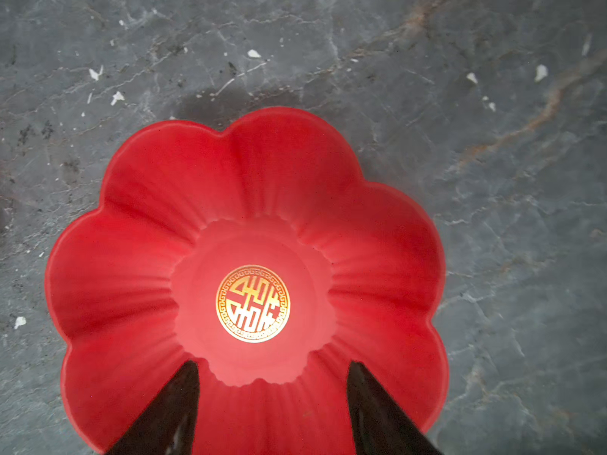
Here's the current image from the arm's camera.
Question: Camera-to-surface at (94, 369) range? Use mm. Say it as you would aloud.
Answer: One hundred sixty-two millimetres.

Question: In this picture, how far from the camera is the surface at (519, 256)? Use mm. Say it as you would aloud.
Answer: Two hundred sixteen millimetres.

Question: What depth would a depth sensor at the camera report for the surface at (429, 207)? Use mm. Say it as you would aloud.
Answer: Two hundred nine millimetres.

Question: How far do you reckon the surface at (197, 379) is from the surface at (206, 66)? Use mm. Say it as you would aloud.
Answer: One hundred ninety-eight millimetres.

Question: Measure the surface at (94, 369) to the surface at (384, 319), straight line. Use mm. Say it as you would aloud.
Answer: Two hundred five millimetres.

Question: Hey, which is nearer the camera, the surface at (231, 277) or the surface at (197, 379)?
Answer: The surface at (197, 379).

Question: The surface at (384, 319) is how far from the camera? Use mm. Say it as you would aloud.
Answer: One hundred eighty-seven millimetres.

